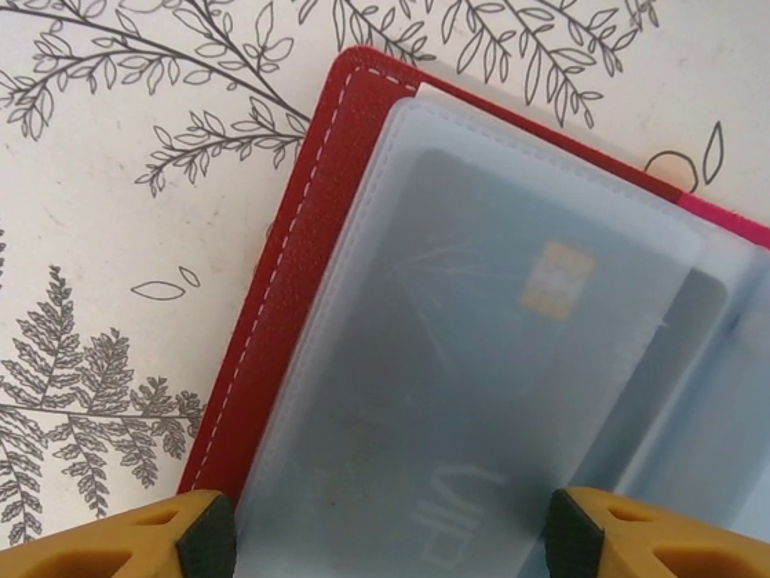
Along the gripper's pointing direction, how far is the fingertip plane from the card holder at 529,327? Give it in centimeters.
0.8cm
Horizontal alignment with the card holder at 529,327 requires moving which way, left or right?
right
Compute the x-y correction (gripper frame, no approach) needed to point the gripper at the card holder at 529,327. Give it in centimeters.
right: 2.2cm, up: 3.3cm
